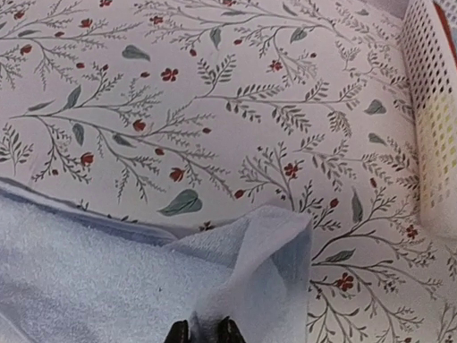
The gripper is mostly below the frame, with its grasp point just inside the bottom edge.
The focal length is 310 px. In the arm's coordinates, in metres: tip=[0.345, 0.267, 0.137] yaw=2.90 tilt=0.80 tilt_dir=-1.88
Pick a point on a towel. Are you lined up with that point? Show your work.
Towel: pixel (86, 290)
Spot straight below the gripper: (193, 308)
Gap right in the image ≈ -0.079 m
Gap up in the image ≈ 0.011 m
Image right, in the arm's axes = (cos(yaw), sin(yaw)) = (cos(2.90), sin(2.90)) = (-0.971, 0.239)
Image up, in the arm's axes = (-sin(yaw), cos(yaw)) = (-0.239, -0.971)
Move = gap right × image right + gap up × image up = -0.079 × (-0.971, 0.239) + 0.011 × (-0.239, -0.971) = (0.074, -0.030) m
Target = tip + move = (0.345, 0.267) + (0.074, -0.030) = (0.419, 0.237) m
Length of the move = √(0.074² + (-0.030)²) = 0.080 m
Lined up (within 0.02 m)? 0.080 ≥ 0.02, so no
